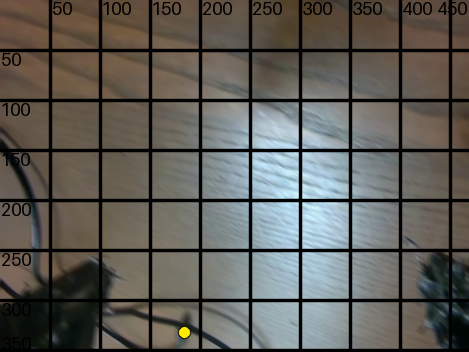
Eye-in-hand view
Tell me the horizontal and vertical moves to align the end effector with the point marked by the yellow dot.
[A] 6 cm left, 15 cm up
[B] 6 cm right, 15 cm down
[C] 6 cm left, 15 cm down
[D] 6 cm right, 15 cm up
[C]
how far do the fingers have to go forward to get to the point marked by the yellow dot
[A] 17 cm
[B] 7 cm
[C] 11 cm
[C]
